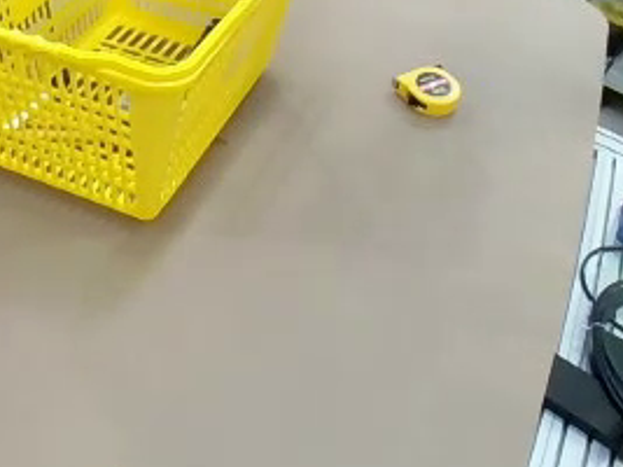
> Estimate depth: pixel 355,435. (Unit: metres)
~0.615 metres
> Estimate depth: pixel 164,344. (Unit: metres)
~0.639 metres
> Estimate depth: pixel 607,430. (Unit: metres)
~0.824 metres
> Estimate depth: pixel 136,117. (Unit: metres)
~0.603 metres
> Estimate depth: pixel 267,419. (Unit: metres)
~0.611 metres
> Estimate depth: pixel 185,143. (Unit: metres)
~0.691 metres
